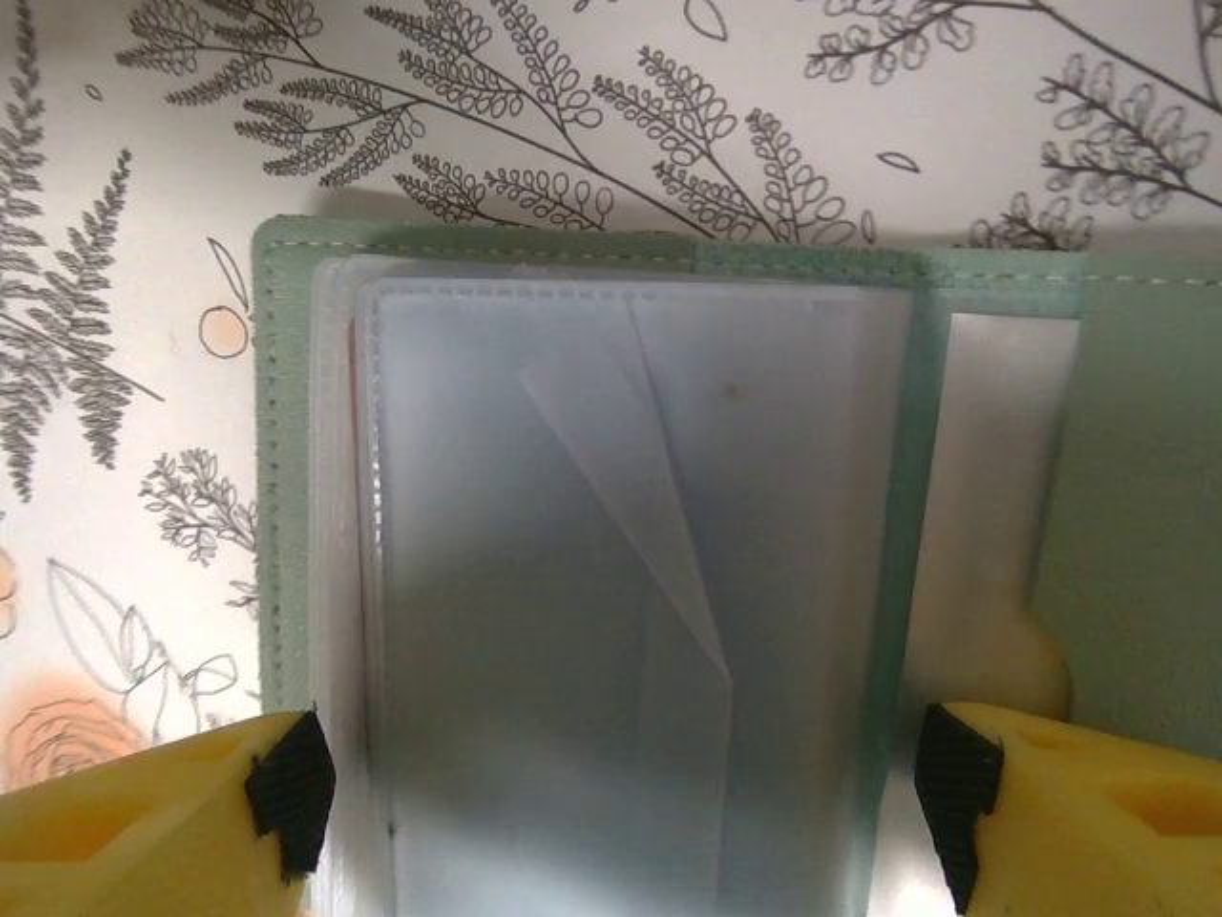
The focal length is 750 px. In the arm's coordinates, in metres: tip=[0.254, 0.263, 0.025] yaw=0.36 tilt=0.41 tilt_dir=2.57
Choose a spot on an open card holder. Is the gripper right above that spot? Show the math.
Open card holder: pixel (287, 478)
Where the gripper would land: (646, 700)
Gap right in the picture ≈ -0.054 m
Gap up in the picture ≈ 0.031 m
Picture right, in the arm's axes = (cos(yaw), sin(yaw)) = (cos(0.36), sin(0.36)) = (0.936, 0.352)
Picture up, in the arm's axes = (-sin(yaw), cos(yaw)) = (-0.352, 0.936)
Move = gap right × picture right + gap up × picture up = -0.054 × (0.936, 0.352) + 0.031 × (-0.352, 0.936) = (-0.061, 0.010) m
Goal = tip + move = (0.254, 0.263) + (-0.061, 0.010) = (0.193, 0.273) m
Length of the move = √((-0.061)² + 0.010²) = 0.062 m
Lined up (within 0.02 m)? 0.062 ≥ 0.02, so no
